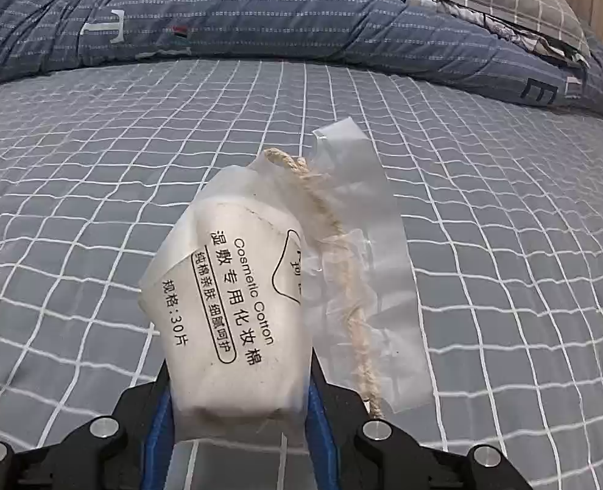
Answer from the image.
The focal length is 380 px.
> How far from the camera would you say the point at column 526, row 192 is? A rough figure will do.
~44 cm
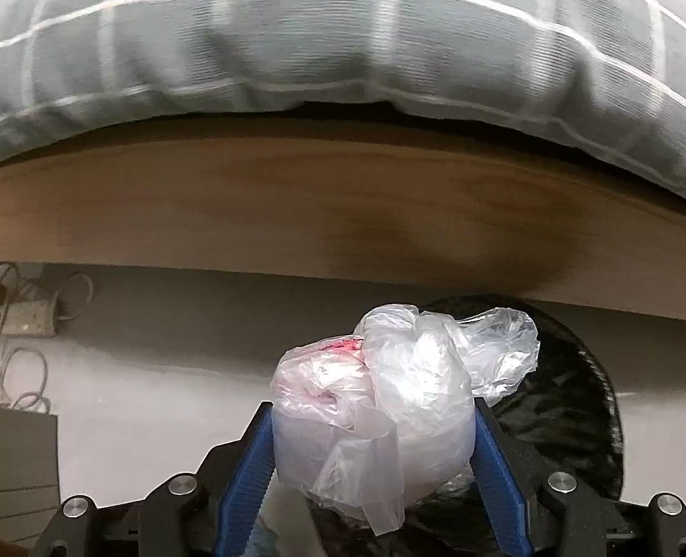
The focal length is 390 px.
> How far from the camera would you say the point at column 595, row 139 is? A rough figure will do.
~11 cm
